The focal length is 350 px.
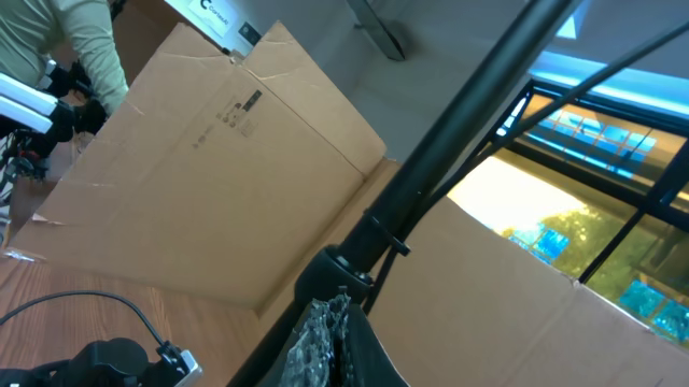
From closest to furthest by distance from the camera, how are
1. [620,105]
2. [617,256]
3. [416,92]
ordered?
1. [617,256]
2. [620,105]
3. [416,92]

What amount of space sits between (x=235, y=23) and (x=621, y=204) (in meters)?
4.042

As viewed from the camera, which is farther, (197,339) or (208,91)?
(197,339)

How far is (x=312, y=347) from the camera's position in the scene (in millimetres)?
67

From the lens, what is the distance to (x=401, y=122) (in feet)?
12.544

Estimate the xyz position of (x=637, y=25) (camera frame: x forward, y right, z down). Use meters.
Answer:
(2.307, 1.975, -1.113)

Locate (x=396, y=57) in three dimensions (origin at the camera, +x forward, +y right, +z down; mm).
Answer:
(4254, 675, -1646)

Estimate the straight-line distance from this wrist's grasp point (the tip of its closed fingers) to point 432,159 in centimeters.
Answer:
8.6

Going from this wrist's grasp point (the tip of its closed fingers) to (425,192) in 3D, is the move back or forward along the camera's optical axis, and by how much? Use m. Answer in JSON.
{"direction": "forward", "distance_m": 0.059}

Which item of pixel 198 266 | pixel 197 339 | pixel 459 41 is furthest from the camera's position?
pixel 459 41

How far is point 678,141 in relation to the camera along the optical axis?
2.475 m

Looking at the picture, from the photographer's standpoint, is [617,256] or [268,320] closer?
[268,320]

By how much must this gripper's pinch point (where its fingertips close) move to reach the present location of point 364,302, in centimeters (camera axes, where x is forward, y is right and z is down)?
(6.6, 1.1, 1.6)

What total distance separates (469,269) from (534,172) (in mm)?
2469

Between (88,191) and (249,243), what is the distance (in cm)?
49.6

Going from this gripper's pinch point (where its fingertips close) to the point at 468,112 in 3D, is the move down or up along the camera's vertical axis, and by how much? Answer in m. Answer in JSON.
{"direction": "up", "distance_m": 0.070}

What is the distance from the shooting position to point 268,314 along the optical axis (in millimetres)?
1289

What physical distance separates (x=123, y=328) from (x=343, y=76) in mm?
4177

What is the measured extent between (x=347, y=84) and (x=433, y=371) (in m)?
4.170

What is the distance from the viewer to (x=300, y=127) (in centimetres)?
107.4

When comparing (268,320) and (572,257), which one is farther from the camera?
(572,257)

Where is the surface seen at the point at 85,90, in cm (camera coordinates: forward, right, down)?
(151.3, -112.0, -44.4)

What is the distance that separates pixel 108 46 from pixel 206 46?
54.7 centimetres

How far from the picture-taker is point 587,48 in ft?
8.180

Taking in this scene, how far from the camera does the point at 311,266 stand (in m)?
0.159

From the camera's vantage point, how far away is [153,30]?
2.384m

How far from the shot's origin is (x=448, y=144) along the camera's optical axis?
15.4cm
